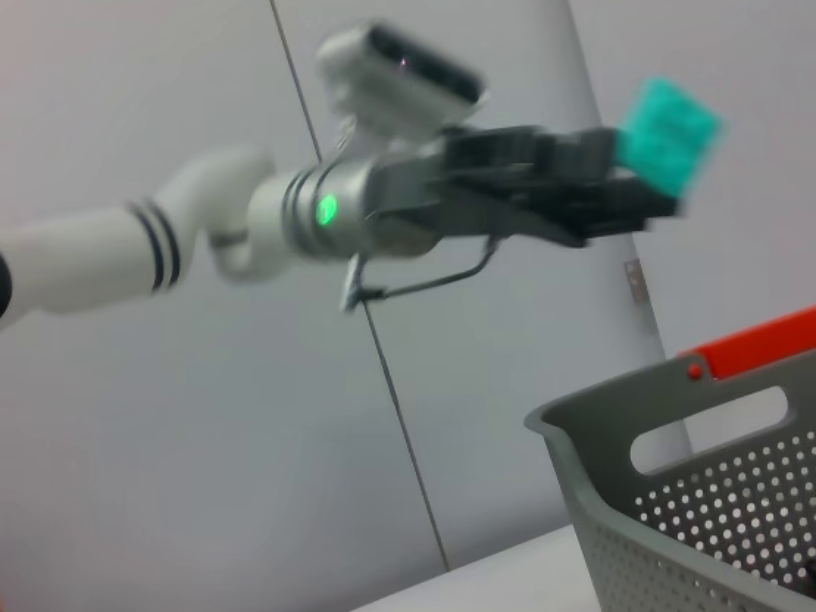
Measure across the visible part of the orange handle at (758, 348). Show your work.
Actual size ≈ 2.3 cm
Edges: (752, 328), (764, 363)
Apparent size = √((764 − 752)² + (363 − 328)²) = 37 px
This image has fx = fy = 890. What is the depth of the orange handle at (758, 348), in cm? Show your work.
Depth = focal length × actual size / apparent size = 890 × 2.3 / 37 = 55.3 cm
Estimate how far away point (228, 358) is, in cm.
82.3
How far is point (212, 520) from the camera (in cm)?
82.8
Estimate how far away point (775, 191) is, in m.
0.700
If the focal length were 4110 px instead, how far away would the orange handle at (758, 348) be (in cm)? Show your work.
Depth = focal length × actual size / apparent size = 4110 × 2.3 / 37 = 255.5 cm
